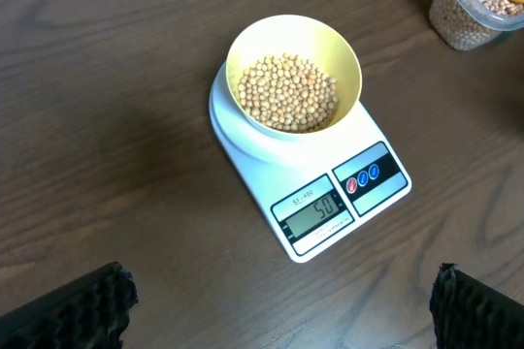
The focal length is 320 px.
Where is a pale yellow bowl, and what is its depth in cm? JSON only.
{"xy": [290, 34], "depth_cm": 30.3}
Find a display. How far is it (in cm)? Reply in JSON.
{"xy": [320, 208], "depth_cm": 30.7}
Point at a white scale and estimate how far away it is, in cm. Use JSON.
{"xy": [323, 180], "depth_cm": 31.3}
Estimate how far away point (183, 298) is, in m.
0.29
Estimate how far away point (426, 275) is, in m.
0.32
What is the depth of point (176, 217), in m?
0.31
